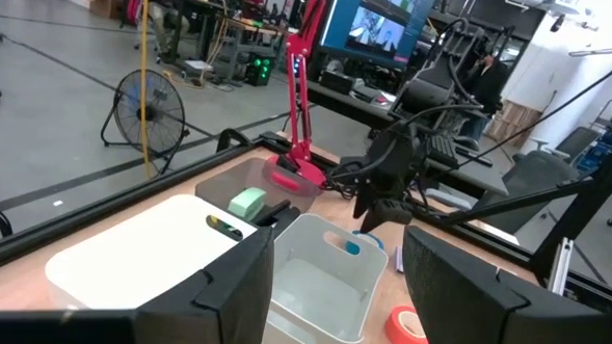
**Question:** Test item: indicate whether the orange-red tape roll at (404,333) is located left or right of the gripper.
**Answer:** For the orange-red tape roll at (404,333), it's right.

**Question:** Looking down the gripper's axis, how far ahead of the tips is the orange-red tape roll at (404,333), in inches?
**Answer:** Estimated 9.5 inches.

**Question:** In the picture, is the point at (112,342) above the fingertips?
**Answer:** No.

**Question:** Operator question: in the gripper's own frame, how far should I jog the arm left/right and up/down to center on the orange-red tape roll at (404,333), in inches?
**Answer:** Move the gripper 4.6 inches right and 10.9 inches down.

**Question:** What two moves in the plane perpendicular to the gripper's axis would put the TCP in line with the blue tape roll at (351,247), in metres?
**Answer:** The sideways and vertical offset from the gripper's axis to the blue tape roll at (351,247) is 0.062 metres right and 0.229 metres down.

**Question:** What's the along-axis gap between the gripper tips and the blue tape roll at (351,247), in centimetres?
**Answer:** I'd say 36.8 centimetres.

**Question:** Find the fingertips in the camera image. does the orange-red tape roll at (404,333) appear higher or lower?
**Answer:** The orange-red tape roll at (404,333) is lower in the camera image.

